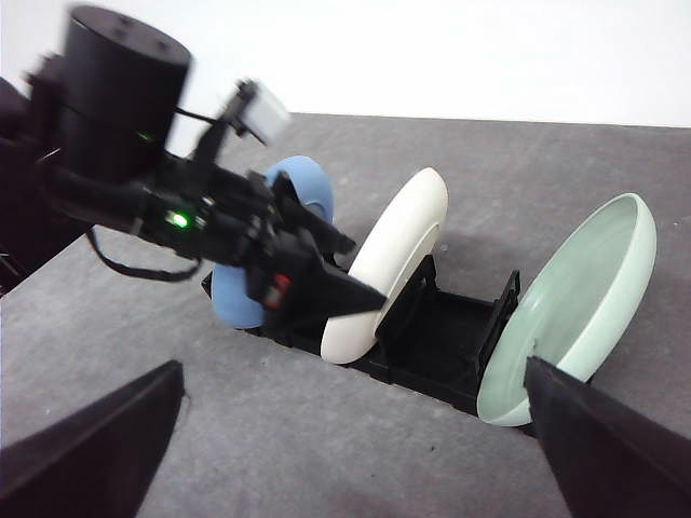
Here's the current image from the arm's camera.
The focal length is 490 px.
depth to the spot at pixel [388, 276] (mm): 330
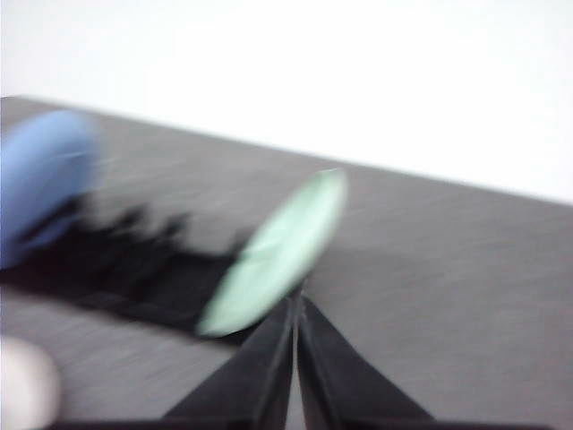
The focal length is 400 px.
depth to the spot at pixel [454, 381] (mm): 412
